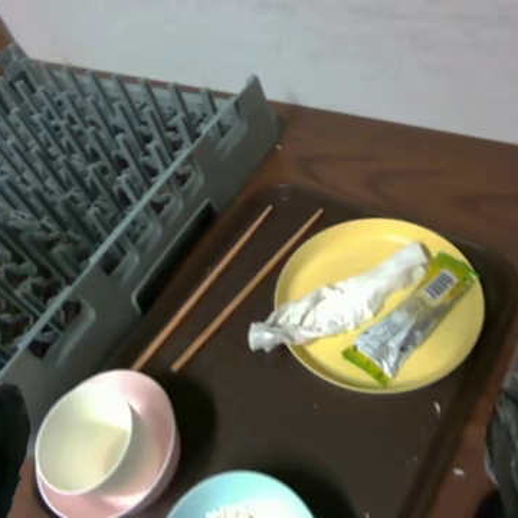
Is the round yellow plate at pixel (357, 243) leftward or rightward of the gripper?
=> right
Report the depth value at the round yellow plate at pixel (357, 243). Give it in centimeters. Roughly is fine. Number only.
=> 48
Depth of the light-blue bowl at pixel (248, 489) from the viewer? Give it in centimeters. Roughly is fine. Number only.
=> 34
What is the two-direction offset between the gripper axis and the light-blue bowl at pixel (248, 489)? Give it in centimeters. Roughly is fine. Number only. Use signs: + is right and up.
=> [0, -22]
